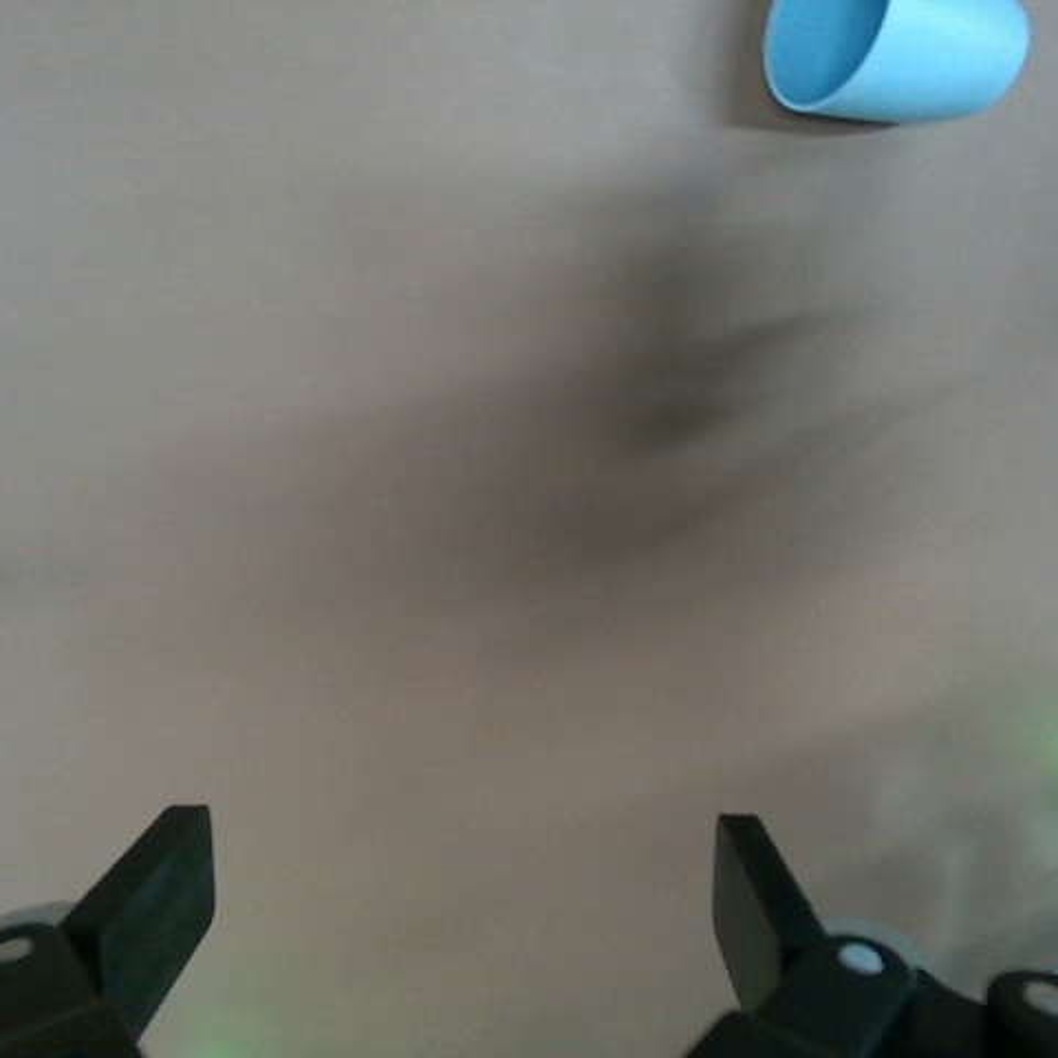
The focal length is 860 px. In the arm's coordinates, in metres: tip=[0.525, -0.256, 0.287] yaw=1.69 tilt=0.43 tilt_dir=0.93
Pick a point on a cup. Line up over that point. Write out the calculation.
Cup: at (895, 56)
Spot straight below the gripper: (309, 458)
Offset right in the image ≈ 0.271 m
Offset up in the image ≈ 0.177 m
Image right, in the arm's axes = (cos(yaw), sin(yaw)) = (cos(1.69), sin(1.69)) = (-0.119, 0.993)
Image up, in the arm's axes = (-sin(yaw), cos(yaw)) = (-0.993, -0.119)
Move = offset right × image right + offset up × image up = 0.271 × (-0.119, 0.993) + 0.177 × (-0.993, -0.119) = (-0.208, 0.248) m
New position = tip + move = (0.525, -0.256) + (-0.208, 0.248) = (0.317, -0.008) m
Length of the move = √((-0.208)² + 0.248²) = 0.324 m
Lined up already (within 0.02 m)? 0.324 ≥ 0.02, so no
